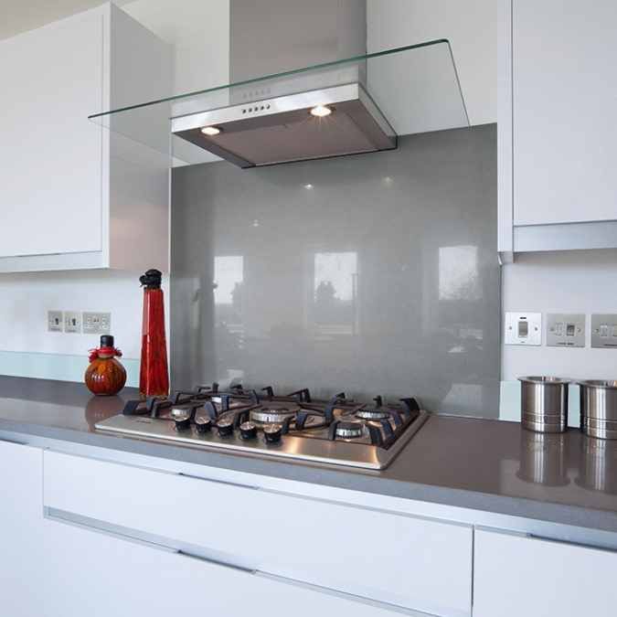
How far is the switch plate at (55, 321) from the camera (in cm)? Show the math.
Opposite edges: (55, 310), (55, 332)
Actual span ≈ 9.7 cm
Span in the image = 332 - 310 = 22 px
Focal length ≈ 500 px
Distance = focal length × actual span / span in the image = 500 × 9.7 / 22 = 220.5 cm
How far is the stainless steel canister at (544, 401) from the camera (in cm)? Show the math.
Opposite edges: (543, 376), (543, 433)
Actual span ≈ 14.7 cm
Span in the image = 433 - 376 = 57 px
Distance = focal length × actual span / span in the image = 500 × 14.7 / 57 = 128.9 cm
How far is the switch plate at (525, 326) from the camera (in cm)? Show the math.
Opposite edges: (503, 328), (541, 328)
Actual span ≈ 11.0 cm
Span in the image = 541 - 503 = 38 px
Distance = focal length × actual span / span in the image = 500 × 11.0 / 38 = 144.7 cm
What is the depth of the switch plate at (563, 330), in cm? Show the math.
Opposite edges: (546, 330), (585, 330)
Actual span ≈ 11.1 cm
Span in the image = 585 - 546 = 39 px
Distance = focal length × actual span / span in the image = 500 × 11.1 / 39 = 142.3 cm
